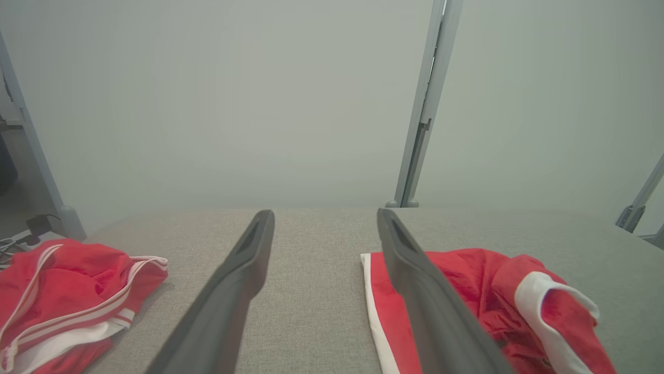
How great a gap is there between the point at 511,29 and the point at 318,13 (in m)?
0.504

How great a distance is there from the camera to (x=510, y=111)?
0.773 metres

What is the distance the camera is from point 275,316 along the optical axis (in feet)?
0.886

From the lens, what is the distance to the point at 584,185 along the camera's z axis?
0.925 meters

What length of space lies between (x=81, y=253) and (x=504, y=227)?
0.618 metres

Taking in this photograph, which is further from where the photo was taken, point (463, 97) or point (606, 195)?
point (606, 195)

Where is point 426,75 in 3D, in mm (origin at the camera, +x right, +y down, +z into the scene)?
(254, -299, 703)

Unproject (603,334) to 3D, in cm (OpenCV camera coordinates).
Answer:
(30.9, 16.7, 27.0)

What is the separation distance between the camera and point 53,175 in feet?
2.125

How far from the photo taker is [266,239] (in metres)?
0.090

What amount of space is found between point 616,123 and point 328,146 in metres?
0.970

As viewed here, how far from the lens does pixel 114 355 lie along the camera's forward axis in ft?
0.729

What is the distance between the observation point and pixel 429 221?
18.98 inches

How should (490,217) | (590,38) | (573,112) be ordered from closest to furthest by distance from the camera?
(490,217) < (590,38) < (573,112)

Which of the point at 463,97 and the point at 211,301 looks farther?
the point at 463,97

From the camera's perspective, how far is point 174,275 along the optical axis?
1.038 ft

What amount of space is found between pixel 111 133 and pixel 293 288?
65.4 centimetres

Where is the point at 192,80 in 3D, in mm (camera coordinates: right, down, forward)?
(-332, -253, 617)

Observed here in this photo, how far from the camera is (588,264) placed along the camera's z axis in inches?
15.23

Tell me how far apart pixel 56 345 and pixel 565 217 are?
0.826m

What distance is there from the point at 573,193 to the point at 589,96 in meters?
0.355

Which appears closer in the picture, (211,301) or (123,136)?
(211,301)

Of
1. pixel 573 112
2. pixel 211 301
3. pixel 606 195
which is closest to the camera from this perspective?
pixel 211 301
